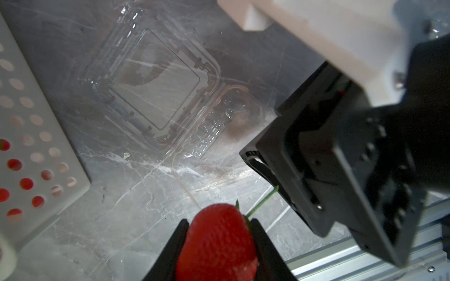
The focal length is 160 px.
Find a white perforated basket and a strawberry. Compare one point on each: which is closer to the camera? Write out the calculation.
White perforated basket: at (44, 180), depth: about 12.4 cm
Strawberry: at (218, 256), depth: about 6.6 cm
Depths: 6.6 < 12.4
Answer: strawberry
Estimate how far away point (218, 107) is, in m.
0.167
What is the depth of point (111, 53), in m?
0.150
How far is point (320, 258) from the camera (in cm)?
21.1
